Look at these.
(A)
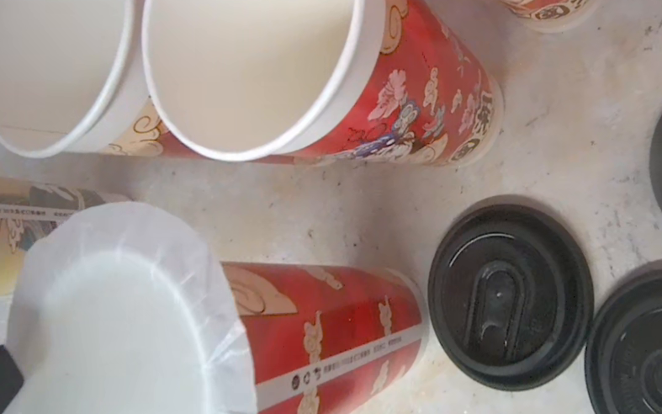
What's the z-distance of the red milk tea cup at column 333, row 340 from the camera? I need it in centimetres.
24.0
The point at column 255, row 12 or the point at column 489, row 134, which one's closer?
point at column 255, row 12
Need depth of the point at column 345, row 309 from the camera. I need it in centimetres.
25.6
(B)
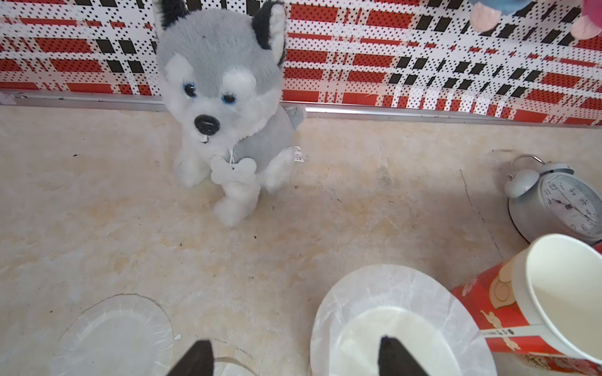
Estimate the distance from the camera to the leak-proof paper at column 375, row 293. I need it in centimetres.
18.9
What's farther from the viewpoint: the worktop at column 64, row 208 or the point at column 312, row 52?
point at column 312, row 52
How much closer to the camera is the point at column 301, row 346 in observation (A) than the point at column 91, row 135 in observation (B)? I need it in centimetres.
19.8
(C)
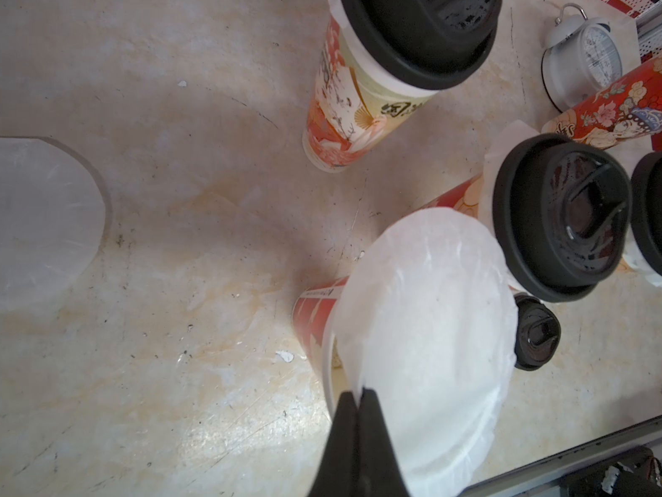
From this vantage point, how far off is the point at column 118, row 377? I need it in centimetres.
23.2
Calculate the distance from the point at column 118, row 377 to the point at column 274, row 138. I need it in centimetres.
22.7
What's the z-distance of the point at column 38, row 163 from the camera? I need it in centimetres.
22.7
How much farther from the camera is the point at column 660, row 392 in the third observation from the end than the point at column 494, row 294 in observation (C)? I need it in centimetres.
12.3
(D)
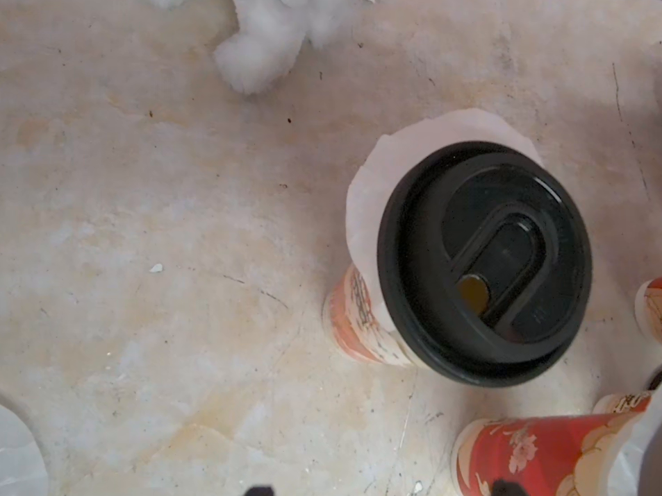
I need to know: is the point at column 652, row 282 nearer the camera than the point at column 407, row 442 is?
nope
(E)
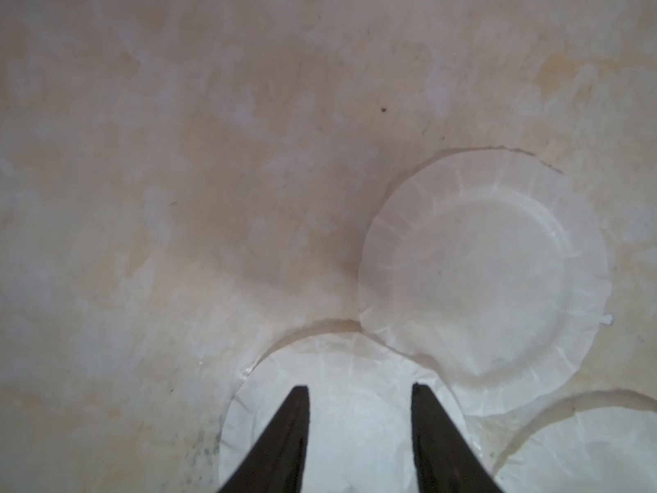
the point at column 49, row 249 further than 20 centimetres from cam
nope
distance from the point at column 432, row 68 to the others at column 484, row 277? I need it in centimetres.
9.3
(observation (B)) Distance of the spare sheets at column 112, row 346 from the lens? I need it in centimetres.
29.5
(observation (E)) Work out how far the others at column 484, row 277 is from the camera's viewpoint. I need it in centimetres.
12.5
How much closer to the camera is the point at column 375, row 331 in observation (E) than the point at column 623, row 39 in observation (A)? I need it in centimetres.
13.4
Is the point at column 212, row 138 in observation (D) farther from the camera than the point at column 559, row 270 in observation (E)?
yep
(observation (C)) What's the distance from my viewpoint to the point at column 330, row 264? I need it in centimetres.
28.8
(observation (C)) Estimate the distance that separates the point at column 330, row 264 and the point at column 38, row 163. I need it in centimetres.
23.5
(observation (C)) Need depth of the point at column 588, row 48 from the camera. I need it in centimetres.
38.2
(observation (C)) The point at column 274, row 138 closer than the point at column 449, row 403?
nope
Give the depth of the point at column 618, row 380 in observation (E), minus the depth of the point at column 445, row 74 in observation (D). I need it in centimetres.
-28.9
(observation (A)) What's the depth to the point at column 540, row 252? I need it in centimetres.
27.2
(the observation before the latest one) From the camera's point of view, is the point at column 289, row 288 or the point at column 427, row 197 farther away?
point at column 289, row 288
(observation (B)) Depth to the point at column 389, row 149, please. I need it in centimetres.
48.6
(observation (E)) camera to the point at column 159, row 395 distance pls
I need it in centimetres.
14.6
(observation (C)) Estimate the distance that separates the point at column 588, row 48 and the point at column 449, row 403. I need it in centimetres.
54.5
